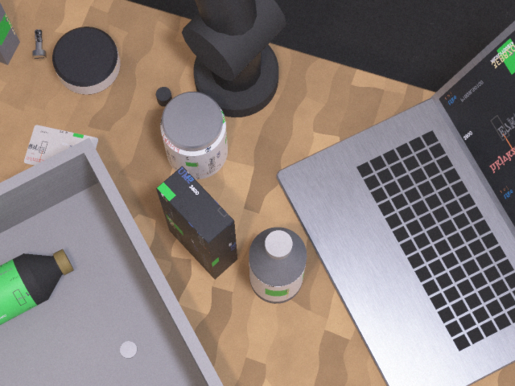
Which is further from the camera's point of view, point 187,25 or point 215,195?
point 215,195

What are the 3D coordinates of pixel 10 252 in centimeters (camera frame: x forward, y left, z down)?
(132.2, 31.0, 7.5)

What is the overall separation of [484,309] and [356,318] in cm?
15.7

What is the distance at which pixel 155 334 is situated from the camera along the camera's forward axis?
1.29 metres

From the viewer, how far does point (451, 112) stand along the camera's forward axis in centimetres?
135.2

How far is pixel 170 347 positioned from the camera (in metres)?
1.29

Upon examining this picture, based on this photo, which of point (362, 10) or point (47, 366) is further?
point (362, 10)

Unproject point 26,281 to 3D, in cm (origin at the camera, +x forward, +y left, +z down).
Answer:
(124.8, 27.3, 10.4)

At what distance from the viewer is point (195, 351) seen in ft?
3.83

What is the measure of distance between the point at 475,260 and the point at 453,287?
45 mm

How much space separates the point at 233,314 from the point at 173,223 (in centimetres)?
14.5

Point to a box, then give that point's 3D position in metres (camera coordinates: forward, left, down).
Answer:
(199, 222), at (1.146, 0.063, 0.032)

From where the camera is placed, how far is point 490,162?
1320 millimetres

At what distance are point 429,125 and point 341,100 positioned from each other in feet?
0.39

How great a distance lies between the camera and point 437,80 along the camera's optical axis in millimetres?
2058

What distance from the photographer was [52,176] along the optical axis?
1252mm

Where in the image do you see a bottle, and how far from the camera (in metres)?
(30, 281), 1.248 metres

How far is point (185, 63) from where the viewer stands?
140.0 cm

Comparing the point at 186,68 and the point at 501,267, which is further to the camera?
the point at 186,68
